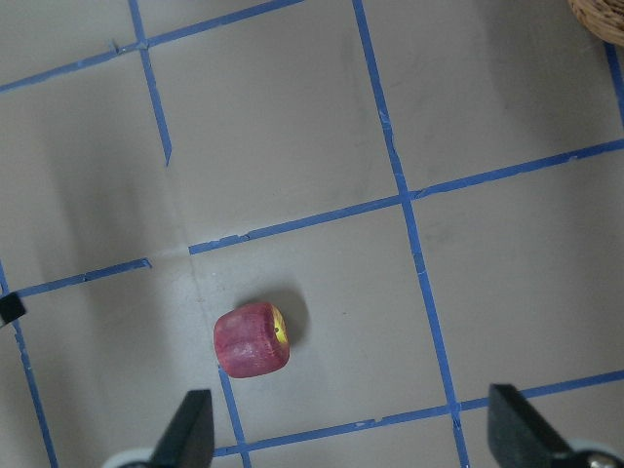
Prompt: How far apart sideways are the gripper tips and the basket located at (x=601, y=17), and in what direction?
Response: Probably 0.238 meters to the right.

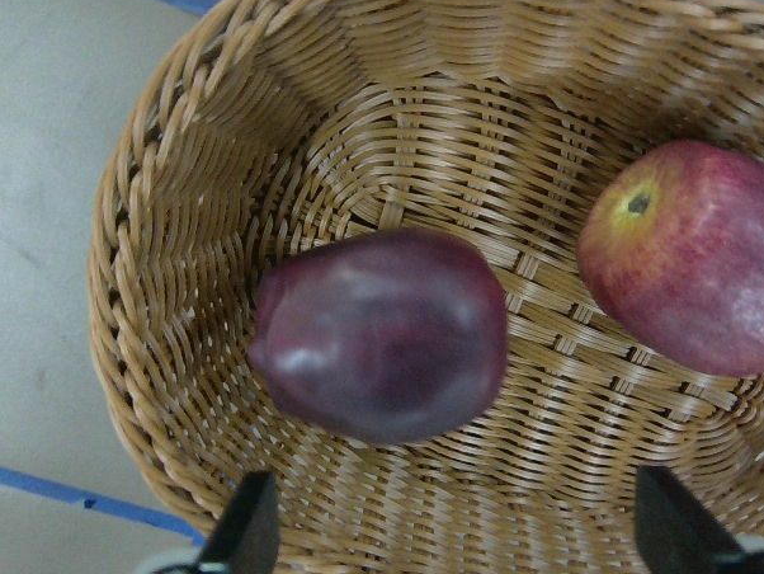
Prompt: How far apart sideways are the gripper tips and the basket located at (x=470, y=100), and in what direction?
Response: Probably 0.012 meters to the right.

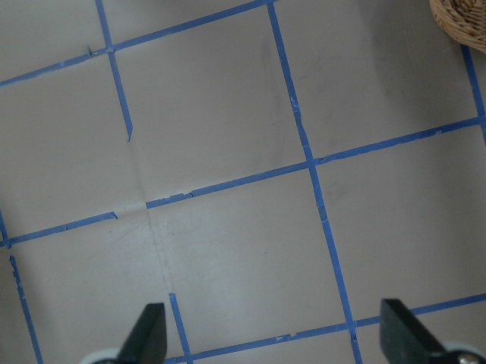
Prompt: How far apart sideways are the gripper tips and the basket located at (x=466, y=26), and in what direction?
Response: Probably 0.242 meters to the right.

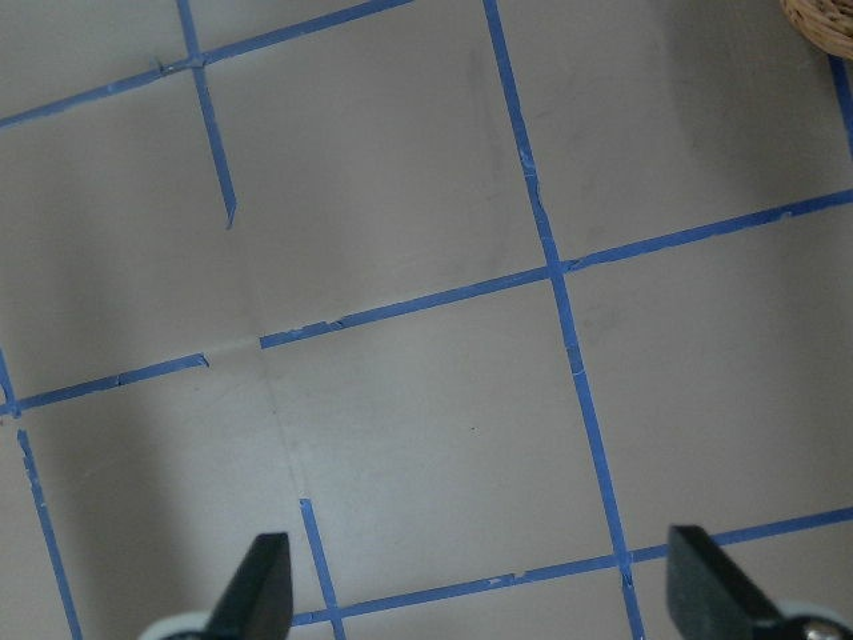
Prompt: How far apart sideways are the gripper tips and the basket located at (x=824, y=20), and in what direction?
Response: Probably 0.237 meters to the right.

